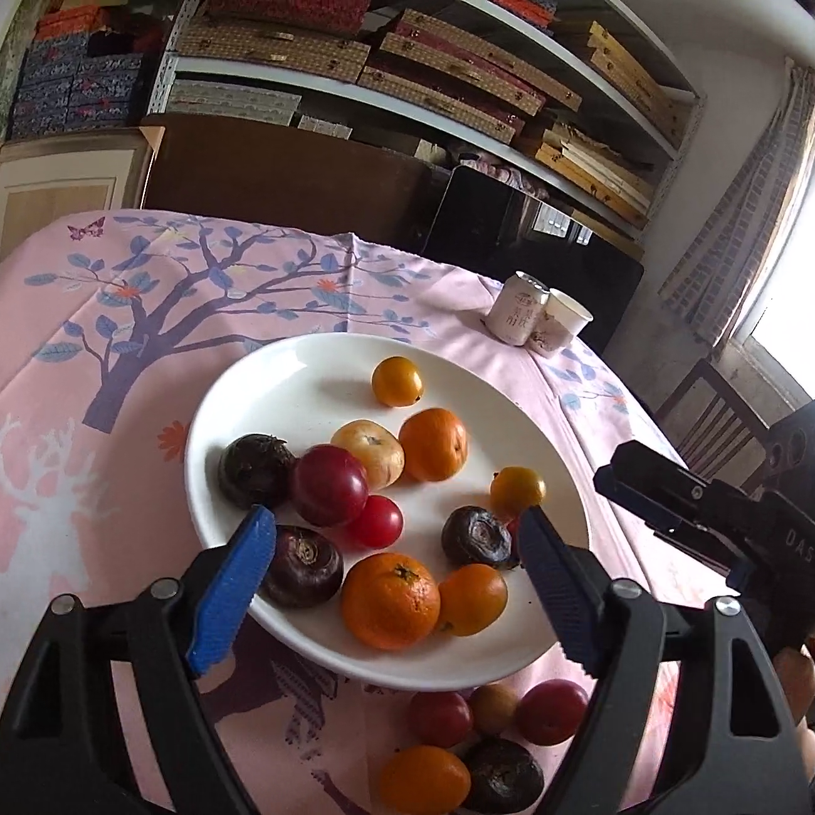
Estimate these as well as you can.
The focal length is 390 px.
How wide do my fingers need to spread to hold the large dark red round plum at (330, 491), in millimetres?
About 37 millimetres.
How far is the dark chestnut-like fruit at (305, 573) away from the white paper cup at (563, 318), in millimetres?
About 465 millimetres.
For the large dark red round plum at (330, 491) and the white paper cup, whose distance to the camera is larger?
The white paper cup.
